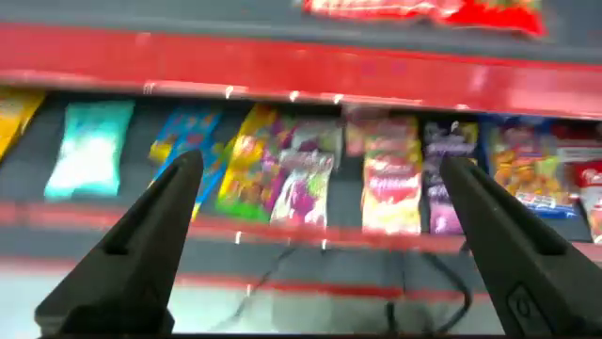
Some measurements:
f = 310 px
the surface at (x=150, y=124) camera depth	66.6 centimeters
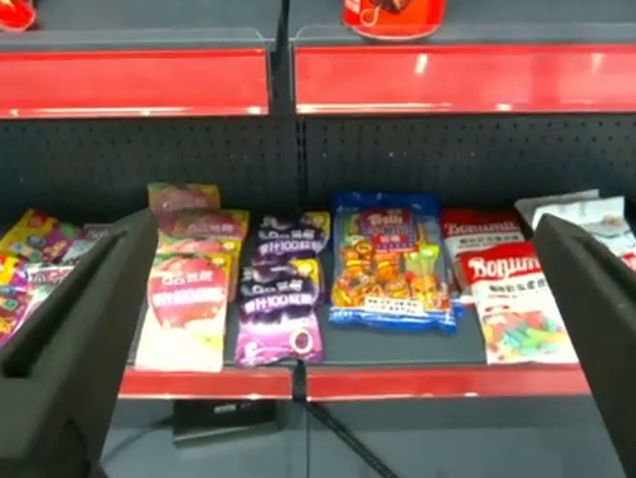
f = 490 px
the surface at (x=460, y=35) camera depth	30.7 centimeters
